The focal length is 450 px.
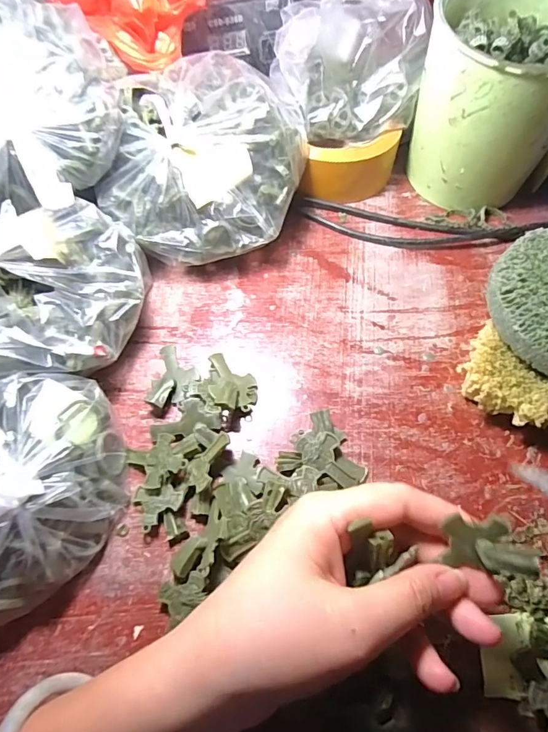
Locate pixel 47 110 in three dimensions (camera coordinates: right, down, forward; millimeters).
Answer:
(-124, -140, 251)

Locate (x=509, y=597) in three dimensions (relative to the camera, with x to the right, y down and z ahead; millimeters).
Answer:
(129, 126, 244)

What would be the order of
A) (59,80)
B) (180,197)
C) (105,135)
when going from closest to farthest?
(59,80)
(105,135)
(180,197)

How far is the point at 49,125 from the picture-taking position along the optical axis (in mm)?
254

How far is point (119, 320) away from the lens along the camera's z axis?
282mm

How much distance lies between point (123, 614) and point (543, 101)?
38.3 cm

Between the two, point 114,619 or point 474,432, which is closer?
point 114,619

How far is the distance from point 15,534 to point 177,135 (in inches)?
9.58

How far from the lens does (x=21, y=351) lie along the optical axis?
0.257m

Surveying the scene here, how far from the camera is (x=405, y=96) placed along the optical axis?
1.074 ft

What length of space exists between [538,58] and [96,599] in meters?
0.442

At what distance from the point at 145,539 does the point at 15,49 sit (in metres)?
0.271

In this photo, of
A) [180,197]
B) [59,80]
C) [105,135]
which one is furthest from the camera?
[180,197]

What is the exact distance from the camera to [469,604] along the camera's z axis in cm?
19.8

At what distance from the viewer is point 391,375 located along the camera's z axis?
0.306 m

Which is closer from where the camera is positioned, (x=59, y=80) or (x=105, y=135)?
(x=59, y=80)

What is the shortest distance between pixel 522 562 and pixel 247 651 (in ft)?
0.381

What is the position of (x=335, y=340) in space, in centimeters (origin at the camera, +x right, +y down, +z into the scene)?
(4.4, -1.8, 31.8)

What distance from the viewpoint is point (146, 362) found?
0.313 m

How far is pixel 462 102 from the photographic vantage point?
0.287m

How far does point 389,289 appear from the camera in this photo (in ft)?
1.098

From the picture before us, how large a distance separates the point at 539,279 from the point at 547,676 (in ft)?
0.691

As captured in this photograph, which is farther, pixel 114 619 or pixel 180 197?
pixel 180 197
